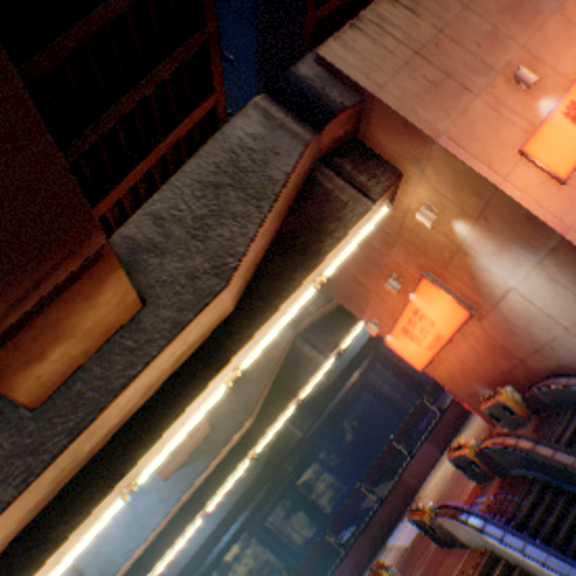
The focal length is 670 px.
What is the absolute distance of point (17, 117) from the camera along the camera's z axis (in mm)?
6250

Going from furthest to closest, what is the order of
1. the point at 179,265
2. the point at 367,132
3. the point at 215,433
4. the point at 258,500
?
the point at 258,500
the point at 215,433
the point at 367,132
the point at 179,265

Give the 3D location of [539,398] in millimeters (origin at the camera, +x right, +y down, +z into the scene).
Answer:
(6527, 2841, 16799)

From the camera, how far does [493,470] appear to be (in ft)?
56.5

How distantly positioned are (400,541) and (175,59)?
66.6 feet

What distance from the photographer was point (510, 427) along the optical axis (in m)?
19.5

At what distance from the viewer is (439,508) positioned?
53.5ft

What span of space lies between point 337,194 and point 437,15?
14.4 feet

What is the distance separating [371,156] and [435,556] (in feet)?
36.0

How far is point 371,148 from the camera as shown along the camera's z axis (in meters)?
14.2

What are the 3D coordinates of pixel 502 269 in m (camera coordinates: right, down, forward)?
(4.74, -0.41, 14.16)

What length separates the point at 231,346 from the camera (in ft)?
42.0

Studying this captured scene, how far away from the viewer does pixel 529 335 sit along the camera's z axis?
51.4 ft

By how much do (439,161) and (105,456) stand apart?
7.77 meters

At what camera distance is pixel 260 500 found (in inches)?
2824

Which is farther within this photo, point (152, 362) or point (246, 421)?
point (246, 421)

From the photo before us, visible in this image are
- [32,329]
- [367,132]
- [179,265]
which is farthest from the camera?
[367,132]

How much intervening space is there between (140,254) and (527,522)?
32.3 feet

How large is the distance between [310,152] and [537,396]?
8.94 m

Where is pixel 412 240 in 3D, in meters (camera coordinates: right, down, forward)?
(3.11, -1.20, 16.17)

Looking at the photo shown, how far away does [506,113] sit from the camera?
12.4 meters

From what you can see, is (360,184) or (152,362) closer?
(152,362)

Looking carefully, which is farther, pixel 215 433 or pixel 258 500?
pixel 258 500
